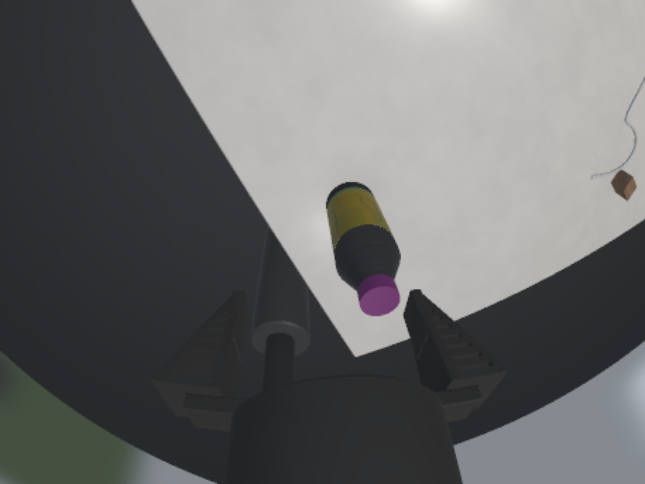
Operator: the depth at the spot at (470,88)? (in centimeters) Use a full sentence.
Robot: The spot at (470,88) appears at a camera distance of 27.6 cm.
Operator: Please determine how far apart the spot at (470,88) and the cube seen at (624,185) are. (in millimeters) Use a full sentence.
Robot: The cube seen at (624,185) lies at a distance from the spot at (470,88) of about 327 mm.
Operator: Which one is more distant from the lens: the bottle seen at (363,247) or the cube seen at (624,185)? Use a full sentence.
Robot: Comparing the bottle seen at (363,247) with the cube seen at (624,185), the object at greater depth is the cube.
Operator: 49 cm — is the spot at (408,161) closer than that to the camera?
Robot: Yep.
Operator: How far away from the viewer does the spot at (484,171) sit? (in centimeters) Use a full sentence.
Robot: The distance between the lens and the spot at (484,171) is 33.0 cm.
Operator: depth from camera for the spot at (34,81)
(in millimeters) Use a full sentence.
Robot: The z-distance from the camera to the spot at (34,81) is 826 mm.
